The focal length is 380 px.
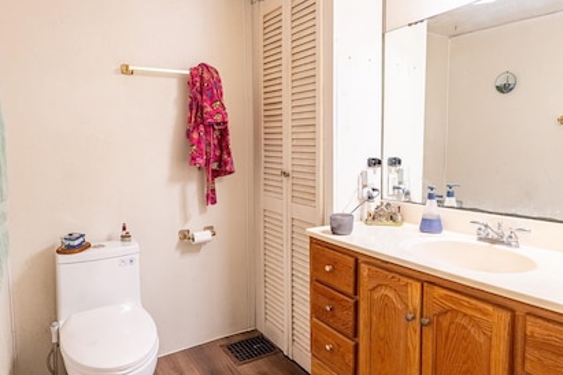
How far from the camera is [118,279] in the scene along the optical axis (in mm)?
1985

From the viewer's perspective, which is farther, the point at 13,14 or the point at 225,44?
the point at 225,44

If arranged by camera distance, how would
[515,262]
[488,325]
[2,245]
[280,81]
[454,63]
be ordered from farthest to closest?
1. [280,81]
2. [454,63]
3. [515,262]
4. [488,325]
5. [2,245]

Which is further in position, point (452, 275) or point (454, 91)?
point (454, 91)

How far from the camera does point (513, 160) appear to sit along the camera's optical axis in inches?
62.3

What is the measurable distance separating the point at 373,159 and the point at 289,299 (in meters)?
0.97

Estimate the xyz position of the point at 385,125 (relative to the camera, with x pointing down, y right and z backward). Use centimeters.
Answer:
(-34, 57, -205)

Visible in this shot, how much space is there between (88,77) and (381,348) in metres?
1.95

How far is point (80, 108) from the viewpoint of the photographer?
2012 mm

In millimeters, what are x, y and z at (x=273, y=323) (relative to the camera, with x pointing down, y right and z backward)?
(880, -50, -2479)

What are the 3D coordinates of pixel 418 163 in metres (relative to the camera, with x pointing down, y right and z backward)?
(-0.13, 0.72, -1.97)

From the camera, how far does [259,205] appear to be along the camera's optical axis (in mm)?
2562

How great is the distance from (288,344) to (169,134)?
146cm

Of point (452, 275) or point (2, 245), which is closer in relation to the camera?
point (2, 245)

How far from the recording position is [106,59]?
2052 millimetres

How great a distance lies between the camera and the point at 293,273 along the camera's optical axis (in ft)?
7.33

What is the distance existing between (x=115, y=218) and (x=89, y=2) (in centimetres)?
118

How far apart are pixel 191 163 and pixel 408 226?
1265 mm

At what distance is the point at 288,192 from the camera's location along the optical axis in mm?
2233

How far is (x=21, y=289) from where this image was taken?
6.44 feet

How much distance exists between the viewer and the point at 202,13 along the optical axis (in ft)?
7.55

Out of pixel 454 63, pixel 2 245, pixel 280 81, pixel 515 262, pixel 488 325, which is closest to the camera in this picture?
pixel 2 245

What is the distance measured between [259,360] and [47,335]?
1.17m
